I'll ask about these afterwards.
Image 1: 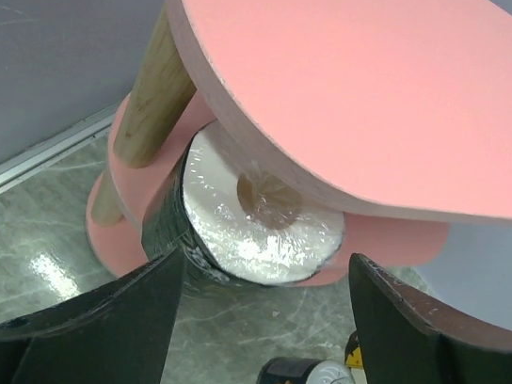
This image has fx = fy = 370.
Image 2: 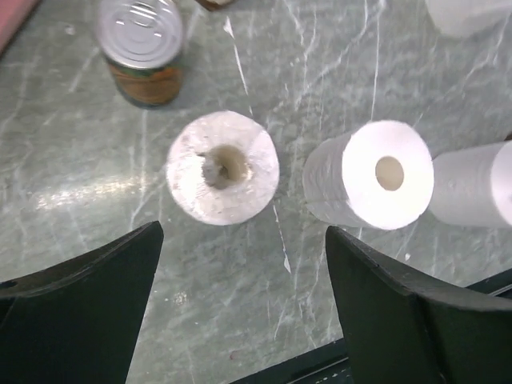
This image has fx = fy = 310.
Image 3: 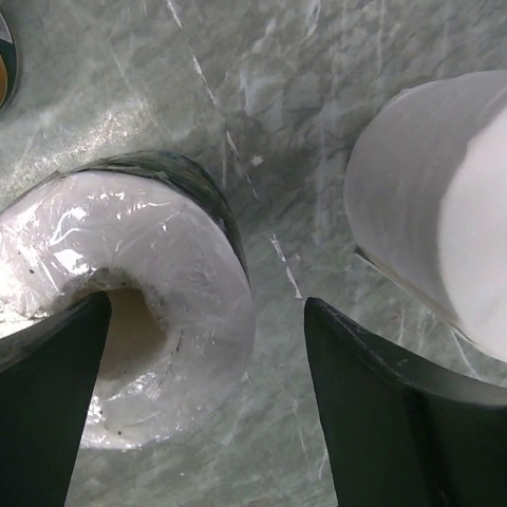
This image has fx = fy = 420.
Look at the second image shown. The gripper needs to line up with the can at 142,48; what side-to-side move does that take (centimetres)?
Left by 8.8 centimeters.

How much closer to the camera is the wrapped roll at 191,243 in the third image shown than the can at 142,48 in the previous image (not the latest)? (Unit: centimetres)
12.6 centimeters.

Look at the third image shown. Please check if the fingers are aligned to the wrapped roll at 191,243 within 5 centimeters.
Yes.

